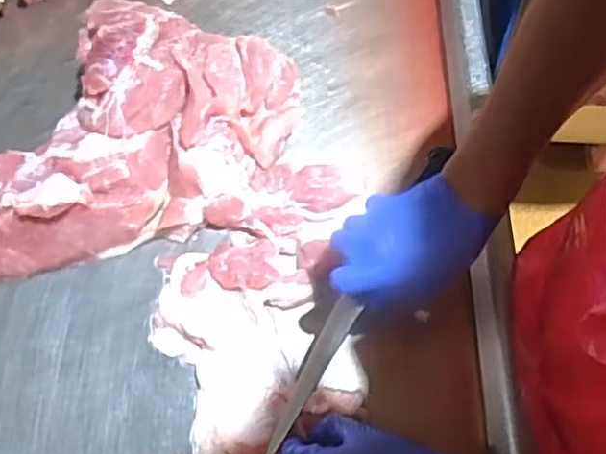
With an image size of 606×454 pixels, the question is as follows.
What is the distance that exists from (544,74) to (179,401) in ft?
1.337

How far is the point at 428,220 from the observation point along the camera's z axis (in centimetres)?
47.6

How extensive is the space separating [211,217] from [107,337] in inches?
5.91

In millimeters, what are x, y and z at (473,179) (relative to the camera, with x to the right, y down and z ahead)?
(127, -36, 460)

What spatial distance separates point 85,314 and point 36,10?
393mm

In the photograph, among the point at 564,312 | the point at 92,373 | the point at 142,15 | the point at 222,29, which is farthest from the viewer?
the point at 222,29

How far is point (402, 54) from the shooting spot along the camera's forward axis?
70.0 cm

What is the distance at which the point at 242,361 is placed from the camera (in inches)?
22.42

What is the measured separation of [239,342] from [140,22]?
13.22 inches

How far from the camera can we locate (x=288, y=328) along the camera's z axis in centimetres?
58.9

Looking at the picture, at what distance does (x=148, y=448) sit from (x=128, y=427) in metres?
0.027

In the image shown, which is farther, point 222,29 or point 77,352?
point 222,29

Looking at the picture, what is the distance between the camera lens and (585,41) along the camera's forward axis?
0.420 m

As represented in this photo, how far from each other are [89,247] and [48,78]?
23.8cm

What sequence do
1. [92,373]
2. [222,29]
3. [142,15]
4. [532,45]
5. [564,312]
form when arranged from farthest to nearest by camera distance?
[222,29]
[142,15]
[92,373]
[532,45]
[564,312]

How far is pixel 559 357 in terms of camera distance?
39.4 centimetres

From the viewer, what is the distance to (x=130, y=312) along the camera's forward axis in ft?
1.981

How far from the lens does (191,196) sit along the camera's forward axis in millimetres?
610

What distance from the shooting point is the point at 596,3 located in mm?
407

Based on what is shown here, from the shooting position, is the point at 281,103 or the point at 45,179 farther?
the point at 281,103

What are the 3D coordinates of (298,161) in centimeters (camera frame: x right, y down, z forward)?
(-0.5, -6.7, 65.2)

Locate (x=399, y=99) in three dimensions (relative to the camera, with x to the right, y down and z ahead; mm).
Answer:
(105, -138, 677)

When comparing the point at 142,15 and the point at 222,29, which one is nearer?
the point at 142,15
